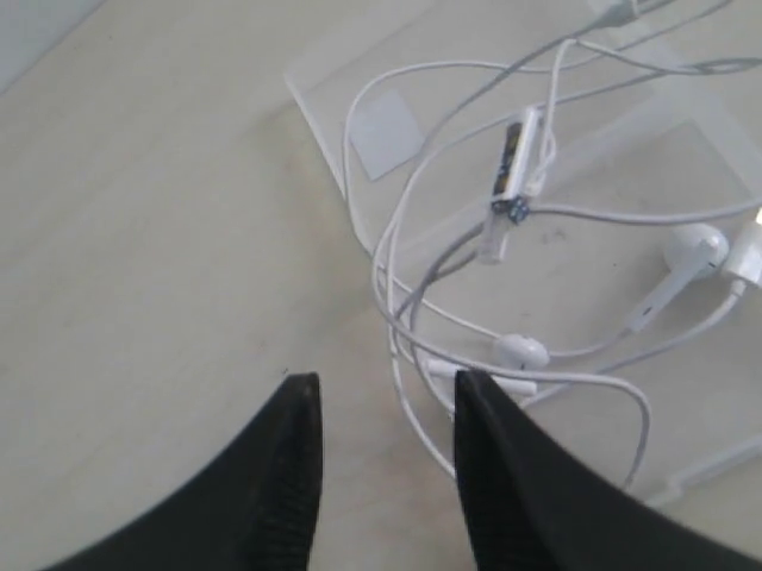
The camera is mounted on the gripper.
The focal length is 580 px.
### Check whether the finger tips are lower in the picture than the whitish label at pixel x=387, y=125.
Yes.

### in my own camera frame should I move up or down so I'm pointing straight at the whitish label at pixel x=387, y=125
Up.

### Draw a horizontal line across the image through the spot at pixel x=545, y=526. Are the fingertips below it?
No.

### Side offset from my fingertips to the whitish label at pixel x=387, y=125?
0.2 centimetres right.

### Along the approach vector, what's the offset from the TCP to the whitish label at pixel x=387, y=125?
13.1 centimetres.

